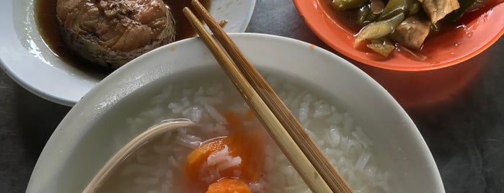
the surface at 113,158 compared to the meat with skin at 412,32, nearer ... the surface at 113,158
distance from camera to the green vegetable at 378,29 ... 41.7cm
the surface at 488,147 range from camera ... 40.2cm
3D dist the green vegetable at 378,29 to the surface at 445,141 ... 7.3cm
line length the meat with skin at 412,32 to the surface at 488,147 ... 7.6cm
est. distance the surface at 113,158 to the surface at 386,21 ... 17.9cm
the surface at 386,21 depth value ... 42.2cm
the surface at 445,141 distance to camera ... 40.2cm
